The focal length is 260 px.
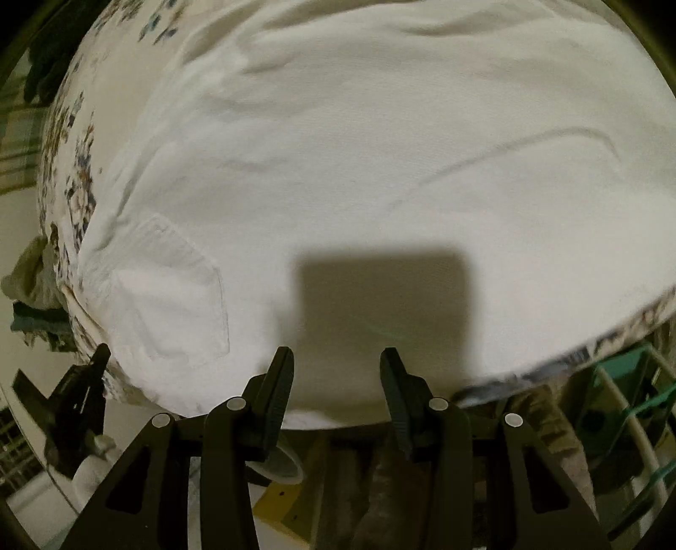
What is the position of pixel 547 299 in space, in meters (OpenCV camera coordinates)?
(0.117, 0.007, 0.109)

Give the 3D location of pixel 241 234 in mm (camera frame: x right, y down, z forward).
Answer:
(-59, -33, 152)

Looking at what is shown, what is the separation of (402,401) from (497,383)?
116 mm

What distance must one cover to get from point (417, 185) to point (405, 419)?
9.7cm

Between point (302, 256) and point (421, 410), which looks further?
point (302, 256)

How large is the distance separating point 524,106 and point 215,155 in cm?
16.5

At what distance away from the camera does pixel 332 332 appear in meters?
0.163

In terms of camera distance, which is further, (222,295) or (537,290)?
(222,295)

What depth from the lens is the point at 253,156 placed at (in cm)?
12.1

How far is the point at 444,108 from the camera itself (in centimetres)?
8.3

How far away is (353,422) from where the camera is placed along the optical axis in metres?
0.194

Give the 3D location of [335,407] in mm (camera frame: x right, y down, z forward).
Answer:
(-1, 96, 192)

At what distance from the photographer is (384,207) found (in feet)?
0.394

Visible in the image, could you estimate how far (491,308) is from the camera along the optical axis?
12.4 centimetres

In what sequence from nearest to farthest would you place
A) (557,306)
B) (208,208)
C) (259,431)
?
(259,431)
(557,306)
(208,208)

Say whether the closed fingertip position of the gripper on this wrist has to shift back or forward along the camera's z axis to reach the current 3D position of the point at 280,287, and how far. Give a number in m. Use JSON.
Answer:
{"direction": "forward", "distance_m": 0.032}

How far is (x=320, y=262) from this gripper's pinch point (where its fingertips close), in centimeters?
5.4

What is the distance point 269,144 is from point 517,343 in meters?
0.179

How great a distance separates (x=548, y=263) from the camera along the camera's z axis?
0.331ft

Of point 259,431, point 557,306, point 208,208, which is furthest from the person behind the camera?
point 208,208

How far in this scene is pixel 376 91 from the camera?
3.36 inches

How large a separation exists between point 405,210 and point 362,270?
0.132 ft

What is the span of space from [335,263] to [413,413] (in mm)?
92

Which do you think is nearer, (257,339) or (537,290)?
(537,290)

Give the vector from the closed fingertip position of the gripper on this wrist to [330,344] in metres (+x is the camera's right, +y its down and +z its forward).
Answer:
(-0.005, 0.001, 0.038)

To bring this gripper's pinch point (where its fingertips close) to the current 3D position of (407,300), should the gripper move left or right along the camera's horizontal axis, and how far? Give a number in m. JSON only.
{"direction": "right", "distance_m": 0.038}

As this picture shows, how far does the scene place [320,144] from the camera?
0.353 ft
